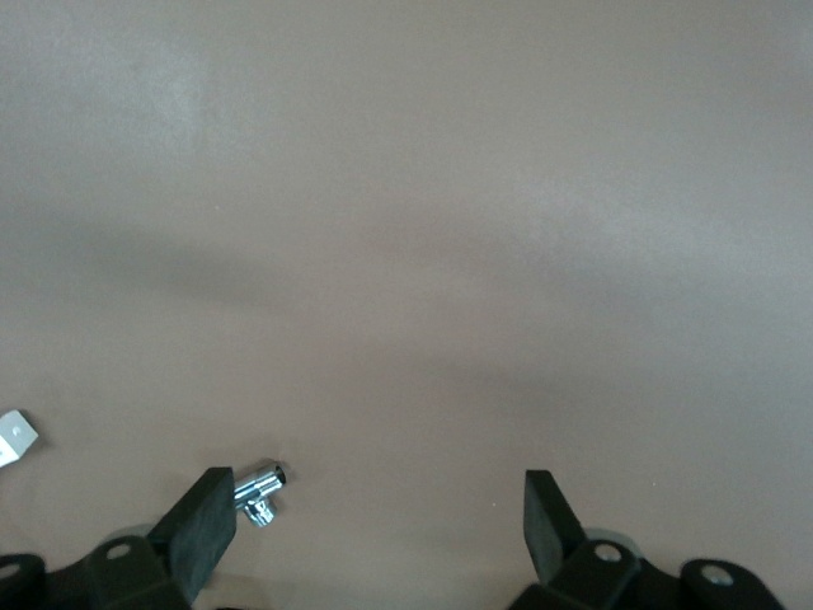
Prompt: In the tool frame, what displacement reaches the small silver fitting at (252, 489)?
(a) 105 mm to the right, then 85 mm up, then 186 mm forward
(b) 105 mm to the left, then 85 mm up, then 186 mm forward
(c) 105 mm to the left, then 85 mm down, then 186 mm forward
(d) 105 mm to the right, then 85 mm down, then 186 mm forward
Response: c

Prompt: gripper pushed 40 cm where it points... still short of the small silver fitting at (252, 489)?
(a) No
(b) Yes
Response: a

